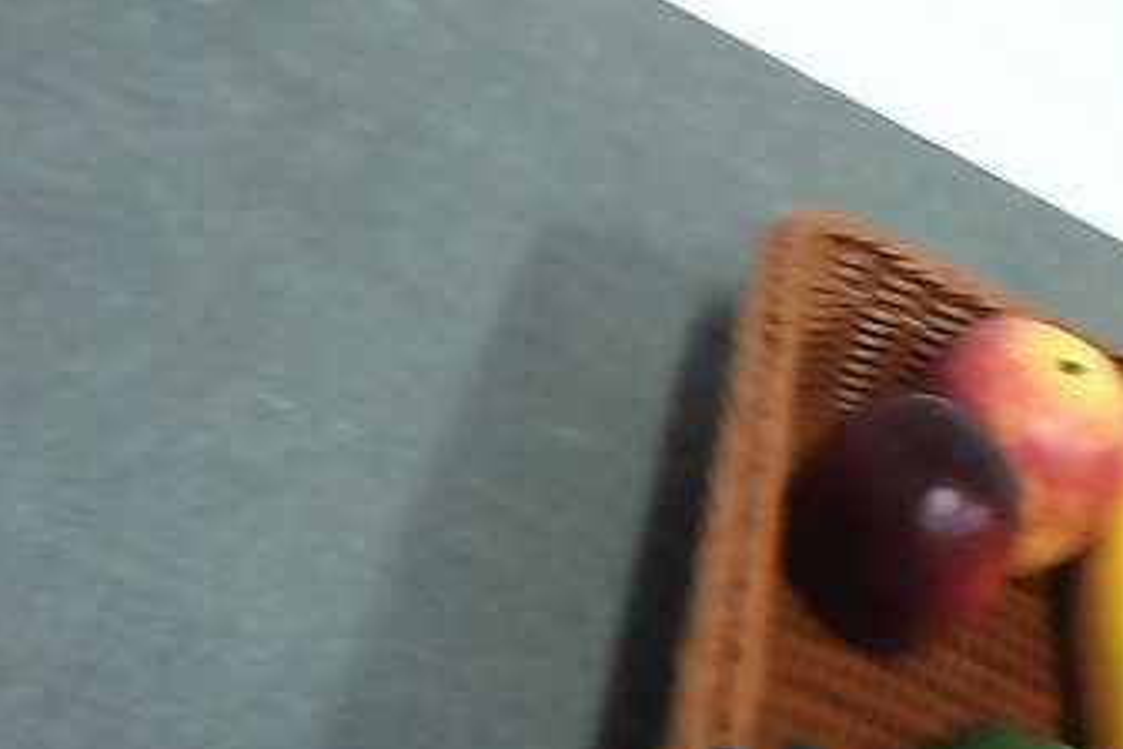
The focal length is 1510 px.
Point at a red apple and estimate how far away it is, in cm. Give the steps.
Position in the image: (1047, 392)
Endpoints: (993, 318), (1099, 530)
Size in pixels = sqrt((1099 - 993)**2 + (530 - 318)**2) = 237 px
Actual size ~ 7.0 cm
Distance = focal length * actual size / size in pixels = 1510 * 7.0 / 237 = 44.6 cm
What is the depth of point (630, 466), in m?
0.440
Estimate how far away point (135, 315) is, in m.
0.387
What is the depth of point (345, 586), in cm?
35.3
